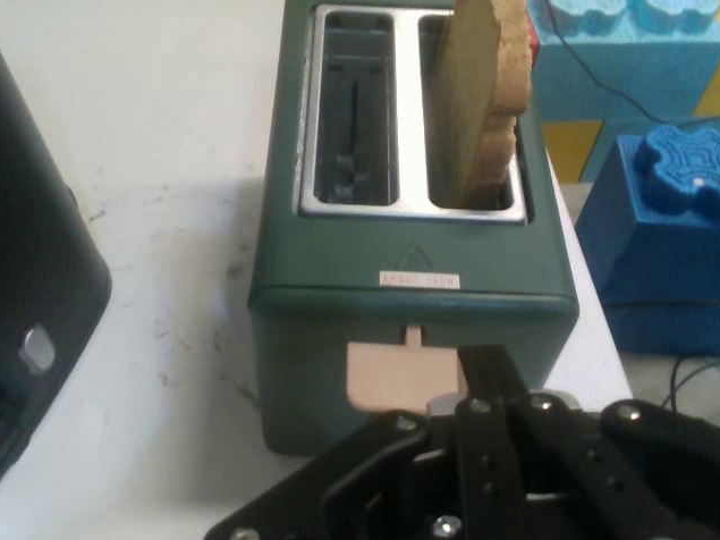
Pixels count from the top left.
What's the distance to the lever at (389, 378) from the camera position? Seen from the camera, the lever at (389, 378) lies at a depth of 25.1cm.
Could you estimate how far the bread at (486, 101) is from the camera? The range from the camera to the bread at (486, 101) is 27.8cm.
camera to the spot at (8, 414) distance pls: The camera depth at the spot at (8, 414) is 35.7cm.
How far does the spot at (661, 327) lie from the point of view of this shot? The camera sees the spot at (661, 327) at a depth of 102.3cm.
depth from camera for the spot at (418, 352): The spot at (418, 352) lies at roughly 25.9cm from the camera.
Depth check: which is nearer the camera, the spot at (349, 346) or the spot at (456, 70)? Between the spot at (349, 346) and the spot at (456, 70), the one that comes first in depth is the spot at (349, 346).
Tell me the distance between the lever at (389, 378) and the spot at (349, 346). The distance of the lever at (389, 378) from the spot at (349, 346) is about 2.2cm.
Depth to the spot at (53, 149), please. The camera depth at the spot at (53, 149) is 50.4cm.
